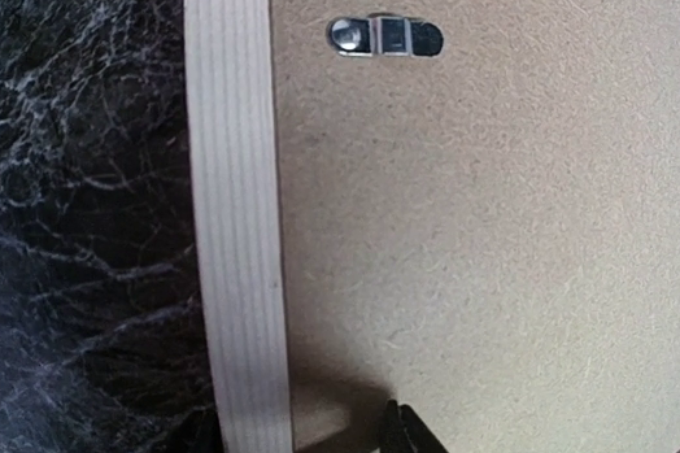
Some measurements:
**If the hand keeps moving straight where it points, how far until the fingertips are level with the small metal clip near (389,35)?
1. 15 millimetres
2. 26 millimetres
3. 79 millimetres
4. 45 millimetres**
2

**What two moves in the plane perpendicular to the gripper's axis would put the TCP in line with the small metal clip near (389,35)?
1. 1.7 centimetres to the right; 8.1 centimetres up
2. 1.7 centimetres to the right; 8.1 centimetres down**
1

